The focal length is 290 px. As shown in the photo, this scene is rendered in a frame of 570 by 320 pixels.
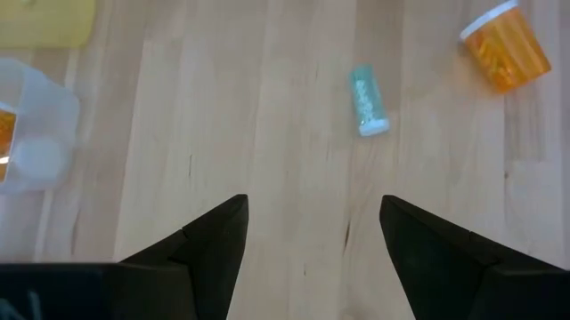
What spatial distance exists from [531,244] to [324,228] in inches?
7.11

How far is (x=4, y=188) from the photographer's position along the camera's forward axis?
0.256m

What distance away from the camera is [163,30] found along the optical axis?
1.065 feet

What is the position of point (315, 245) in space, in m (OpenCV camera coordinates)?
(0.027, 0.078, 0.274)

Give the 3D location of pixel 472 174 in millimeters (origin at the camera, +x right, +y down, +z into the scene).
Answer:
(170, 10, 264)

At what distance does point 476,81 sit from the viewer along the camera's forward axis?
274mm

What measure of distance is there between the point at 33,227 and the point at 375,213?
14.38 inches

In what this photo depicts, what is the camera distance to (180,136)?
1.002 feet

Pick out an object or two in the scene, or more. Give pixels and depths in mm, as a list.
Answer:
- teal bottle (367,102): 270 mm

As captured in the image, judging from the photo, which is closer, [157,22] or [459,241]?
[459,241]

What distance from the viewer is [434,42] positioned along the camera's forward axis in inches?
11.17

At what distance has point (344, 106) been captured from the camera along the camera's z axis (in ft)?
0.943

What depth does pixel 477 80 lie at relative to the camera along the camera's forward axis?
0.274m

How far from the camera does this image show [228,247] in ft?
0.279

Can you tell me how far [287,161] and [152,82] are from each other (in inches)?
6.92

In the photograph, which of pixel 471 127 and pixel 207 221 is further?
pixel 471 127

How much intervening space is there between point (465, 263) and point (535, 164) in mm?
271
